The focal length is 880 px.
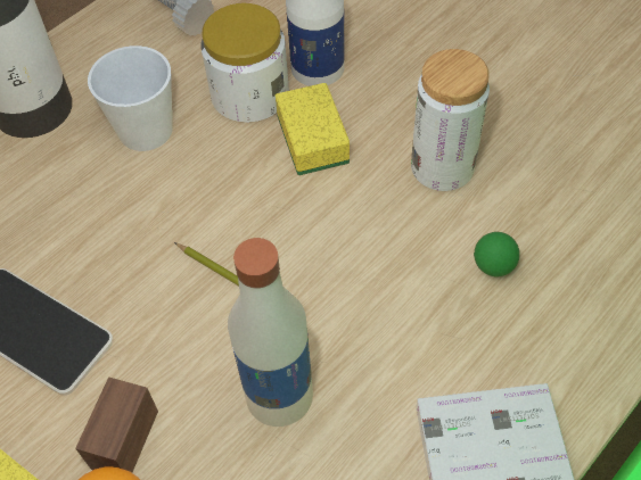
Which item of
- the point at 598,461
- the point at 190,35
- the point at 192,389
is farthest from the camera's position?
the point at 598,461

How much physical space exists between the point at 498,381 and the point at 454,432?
75 millimetres

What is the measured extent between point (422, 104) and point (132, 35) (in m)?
0.409

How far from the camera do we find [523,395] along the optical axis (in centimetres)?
75.1

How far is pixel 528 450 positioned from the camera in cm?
72.4

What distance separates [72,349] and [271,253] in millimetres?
303

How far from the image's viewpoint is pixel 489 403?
74.8cm

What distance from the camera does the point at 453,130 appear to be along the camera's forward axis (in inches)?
32.00

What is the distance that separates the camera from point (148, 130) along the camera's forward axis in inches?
35.71

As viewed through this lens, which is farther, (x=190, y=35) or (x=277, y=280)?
(x=190, y=35)

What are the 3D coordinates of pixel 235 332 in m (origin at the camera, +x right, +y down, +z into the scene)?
(-0.063, 0.069, 0.651)

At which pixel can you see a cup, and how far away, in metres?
(132, 85), 0.941 metres

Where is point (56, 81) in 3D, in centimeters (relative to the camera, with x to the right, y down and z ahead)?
(-28.0, -16.9, 92.9)

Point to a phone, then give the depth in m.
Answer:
[33,331], 0.814 m

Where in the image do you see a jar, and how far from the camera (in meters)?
[244,61], 0.880 meters

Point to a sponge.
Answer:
(312, 129)

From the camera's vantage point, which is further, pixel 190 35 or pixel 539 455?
pixel 190 35

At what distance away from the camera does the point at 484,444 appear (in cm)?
72.8

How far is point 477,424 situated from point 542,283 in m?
0.170

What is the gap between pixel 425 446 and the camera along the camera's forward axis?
73.6cm

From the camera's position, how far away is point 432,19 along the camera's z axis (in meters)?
1.038
